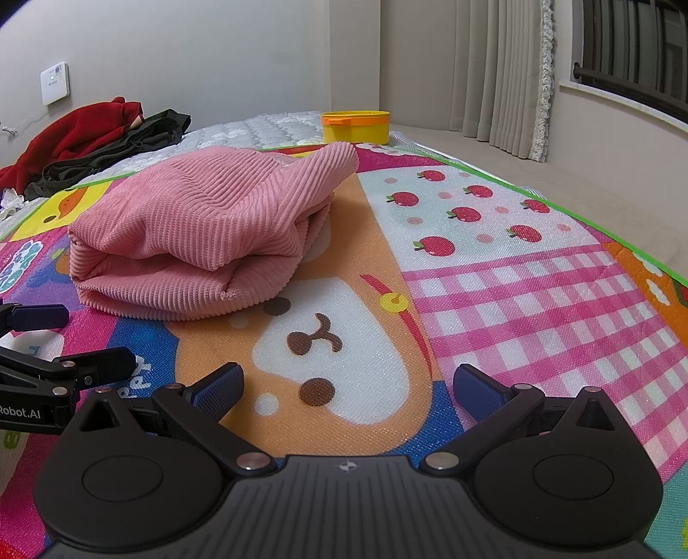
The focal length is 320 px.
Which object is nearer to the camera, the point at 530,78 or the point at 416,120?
the point at 530,78

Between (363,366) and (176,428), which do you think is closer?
(176,428)

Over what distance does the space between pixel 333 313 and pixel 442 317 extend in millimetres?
62

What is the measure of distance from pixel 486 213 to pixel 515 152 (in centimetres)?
131.7

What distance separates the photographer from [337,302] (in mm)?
188

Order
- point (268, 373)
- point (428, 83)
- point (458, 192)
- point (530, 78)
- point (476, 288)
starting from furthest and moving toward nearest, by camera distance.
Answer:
point (428, 83), point (530, 78), point (458, 192), point (476, 288), point (268, 373)

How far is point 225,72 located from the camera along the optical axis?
1129 millimetres

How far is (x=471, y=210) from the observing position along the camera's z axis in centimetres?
27.8

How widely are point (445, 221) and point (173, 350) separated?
0.228m

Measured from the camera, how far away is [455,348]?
159 millimetres

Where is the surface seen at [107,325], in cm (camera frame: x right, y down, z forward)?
(-16.5, 2.2, 17.7)

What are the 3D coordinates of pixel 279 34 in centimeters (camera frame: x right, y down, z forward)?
(-30.6, -118.1, 109.4)

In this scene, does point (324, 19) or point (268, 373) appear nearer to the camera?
point (268, 373)

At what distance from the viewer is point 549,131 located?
115.1 centimetres

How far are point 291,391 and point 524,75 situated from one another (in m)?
1.614

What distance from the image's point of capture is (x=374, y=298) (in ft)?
0.624

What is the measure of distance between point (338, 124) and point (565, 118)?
1.248 m

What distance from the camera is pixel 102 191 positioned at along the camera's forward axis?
0.421m

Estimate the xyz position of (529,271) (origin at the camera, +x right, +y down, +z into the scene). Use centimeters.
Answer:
(13.0, -1.6, 20.3)

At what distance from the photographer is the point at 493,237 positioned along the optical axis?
0.240 m

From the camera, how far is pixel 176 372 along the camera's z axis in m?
0.151

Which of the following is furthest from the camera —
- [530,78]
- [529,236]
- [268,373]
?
[530,78]

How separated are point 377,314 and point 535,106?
1514 millimetres
